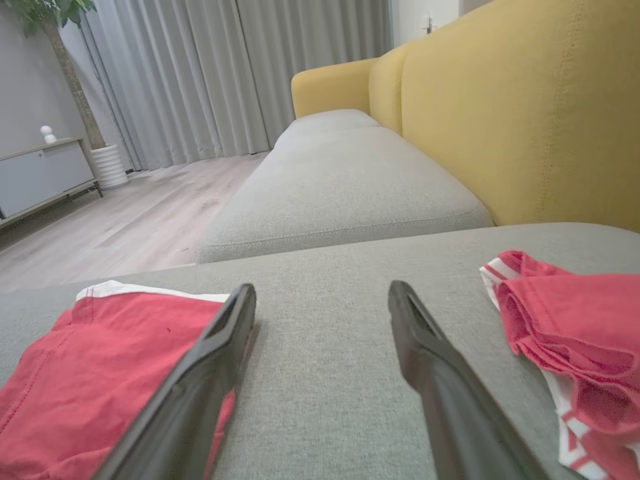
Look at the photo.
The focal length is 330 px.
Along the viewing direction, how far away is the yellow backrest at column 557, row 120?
Somewhere near 0.466 metres.

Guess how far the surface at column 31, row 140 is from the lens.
I'd say 2.480 metres.

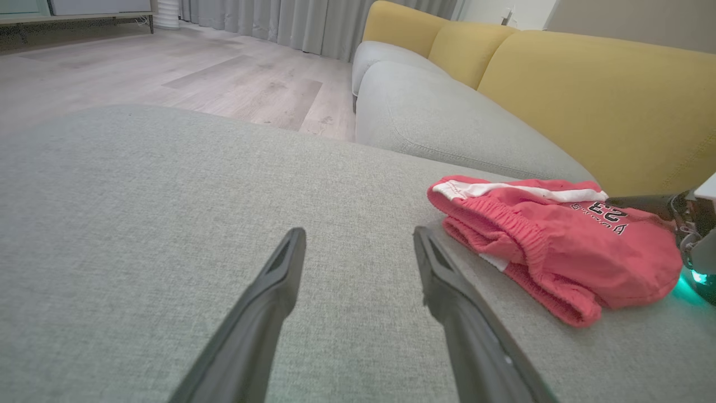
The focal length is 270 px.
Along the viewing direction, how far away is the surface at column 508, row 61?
Somewhere near 1.231 metres.

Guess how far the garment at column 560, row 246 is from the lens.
I'd say 0.175 metres.

